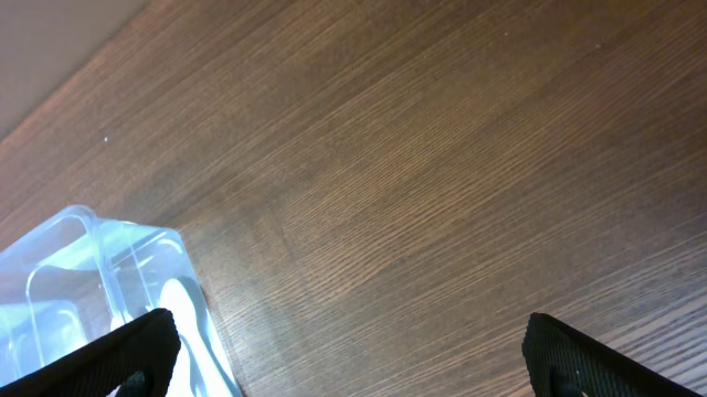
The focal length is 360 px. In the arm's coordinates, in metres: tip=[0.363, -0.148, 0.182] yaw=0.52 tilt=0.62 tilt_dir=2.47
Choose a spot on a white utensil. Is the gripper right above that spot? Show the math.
White utensil: pixel (178, 296)
Spot straight below the gripper: (414, 275)
Gap right in the picture ≈ -0.216 m
Gap up in the picture ≈ -0.024 m
Picture right, in the arm's axes = (cos(yaw), sin(yaw)) = (cos(0.52), sin(0.52)) = (0.868, 0.497)
Picture up, in the arm's axes = (-sin(yaw), cos(yaw)) = (-0.497, 0.868)
Move = gap right × picture right + gap up × picture up = -0.216 × (0.868, 0.497) + (-0.024) × (-0.497, 0.868) = (-0.176, -0.128) m
Target = tip + move = (0.363, -0.148) + (-0.176, -0.128) = (0.187, -0.276) m
Distance to move = √((-0.176)² + (-0.128)²) = 0.218 m
Lined up (within 0.02 m)? 0.218 ≥ 0.02, so no
